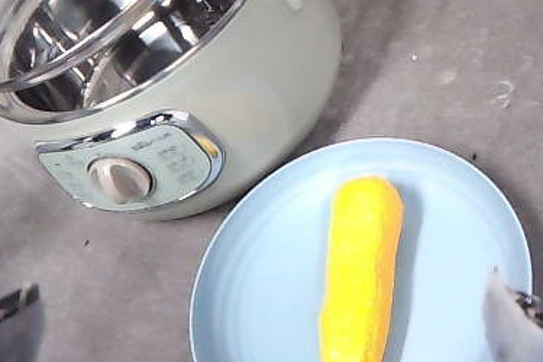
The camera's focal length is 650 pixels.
Input: Looking from the camera, where would a wedge on the corn stop it from drifting sideways into the open steamer, right or left?
Options: right | left
Output: left
Input: After turning the image a quarter turn counterclockwise, would the open steamer sit below or above the corn?
Options: below | above
Output: below
